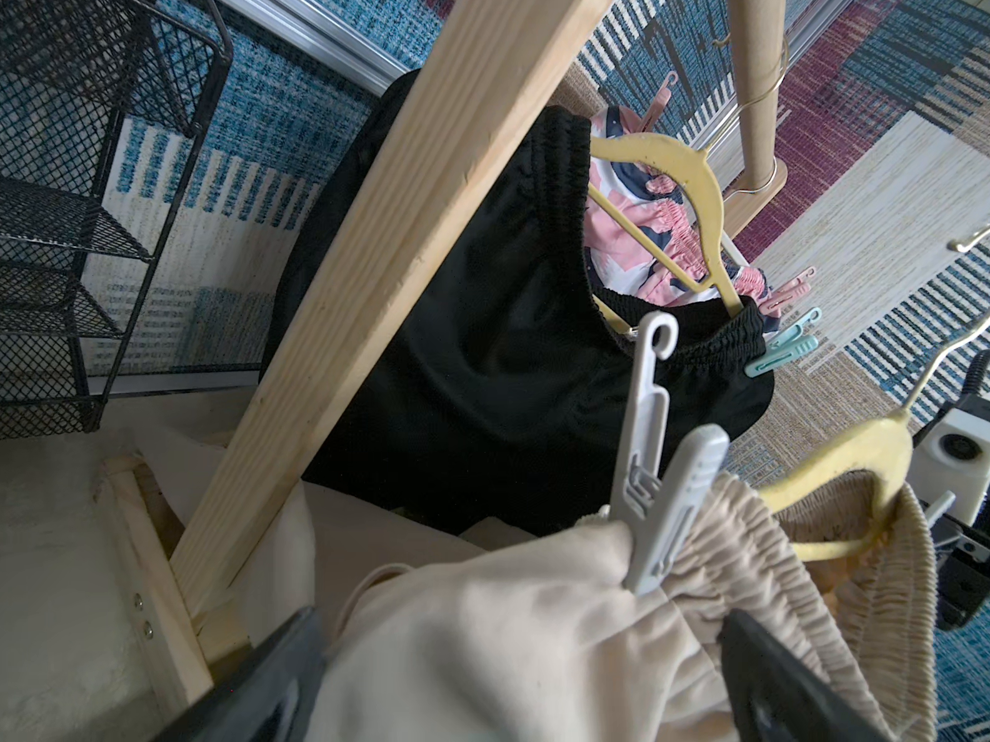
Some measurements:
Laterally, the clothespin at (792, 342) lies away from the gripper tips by 0.221m right.
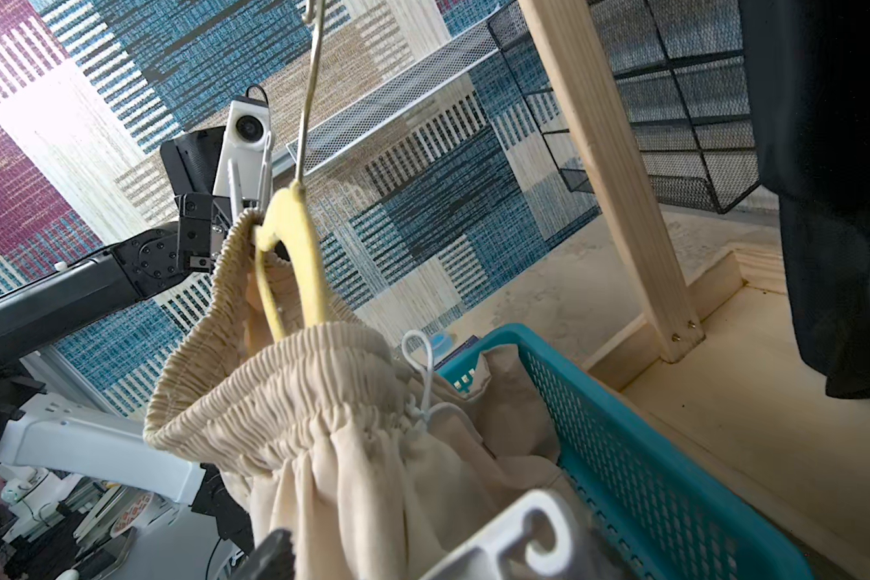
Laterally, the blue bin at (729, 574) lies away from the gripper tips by 0.165m right.
